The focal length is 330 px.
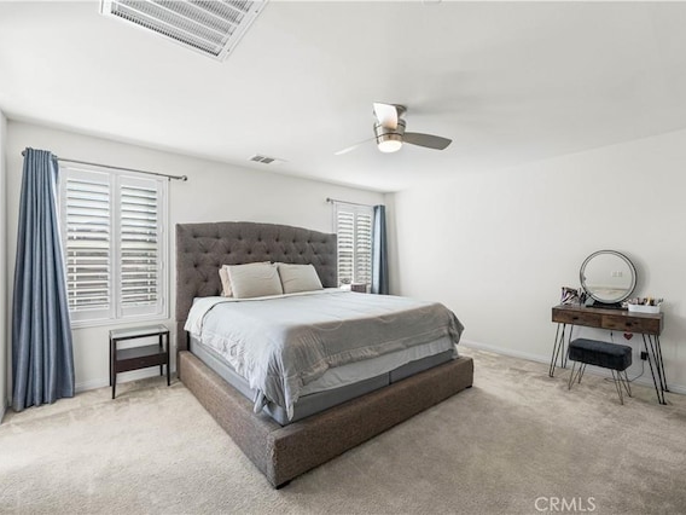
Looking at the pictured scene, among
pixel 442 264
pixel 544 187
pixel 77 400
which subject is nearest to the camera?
pixel 77 400

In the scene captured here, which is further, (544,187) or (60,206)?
(544,187)

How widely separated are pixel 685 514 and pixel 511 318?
2812mm

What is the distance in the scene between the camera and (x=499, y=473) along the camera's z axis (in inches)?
79.2

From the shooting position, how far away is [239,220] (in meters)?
4.29

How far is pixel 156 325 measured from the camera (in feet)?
11.7

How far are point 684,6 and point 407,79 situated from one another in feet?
4.45

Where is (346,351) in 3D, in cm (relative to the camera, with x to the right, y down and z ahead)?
(2, 64, 226)

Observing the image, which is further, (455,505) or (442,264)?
(442,264)

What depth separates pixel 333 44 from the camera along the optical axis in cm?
185

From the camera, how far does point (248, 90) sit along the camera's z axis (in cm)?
237

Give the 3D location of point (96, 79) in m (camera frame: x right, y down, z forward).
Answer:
(-1.66, -1.20, 2.20)

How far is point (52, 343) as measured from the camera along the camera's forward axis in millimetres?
2878

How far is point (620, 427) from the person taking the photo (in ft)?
8.38

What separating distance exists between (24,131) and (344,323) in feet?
11.0

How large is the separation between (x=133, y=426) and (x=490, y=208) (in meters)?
4.69

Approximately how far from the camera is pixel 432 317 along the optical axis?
2.96 metres

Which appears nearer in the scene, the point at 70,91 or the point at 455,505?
the point at 455,505

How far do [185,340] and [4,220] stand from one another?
73.4 inches

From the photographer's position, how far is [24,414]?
2716 millimetres

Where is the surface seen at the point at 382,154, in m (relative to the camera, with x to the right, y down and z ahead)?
(0.46, -1.20, 3.82)

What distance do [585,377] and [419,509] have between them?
293cm

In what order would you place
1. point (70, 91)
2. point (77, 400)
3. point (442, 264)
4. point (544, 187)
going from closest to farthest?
1. point (70, 91)
2. point (77, 400)
3. point (544, 187)
4. point (442, 264)
